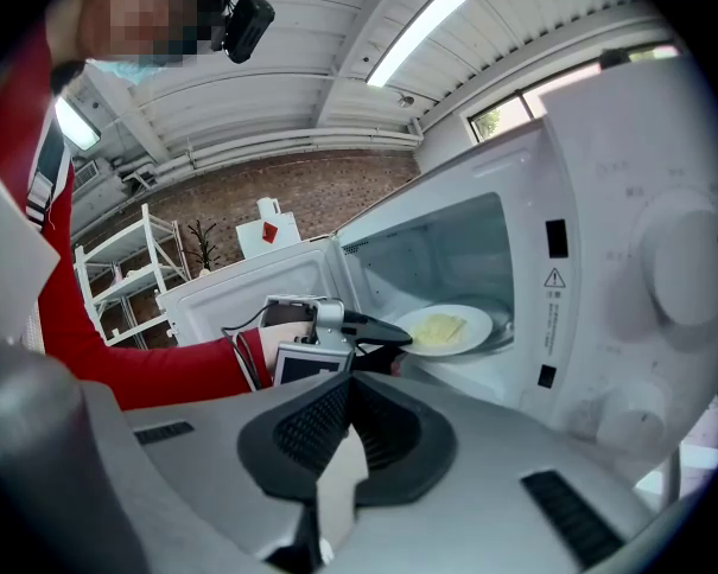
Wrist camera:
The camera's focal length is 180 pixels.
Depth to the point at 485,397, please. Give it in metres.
0.14
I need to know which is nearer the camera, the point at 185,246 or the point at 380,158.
point at 185,246
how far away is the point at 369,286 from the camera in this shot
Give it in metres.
0.36
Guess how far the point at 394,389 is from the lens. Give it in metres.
0.08
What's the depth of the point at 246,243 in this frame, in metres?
1.24
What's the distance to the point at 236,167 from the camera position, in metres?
1.55
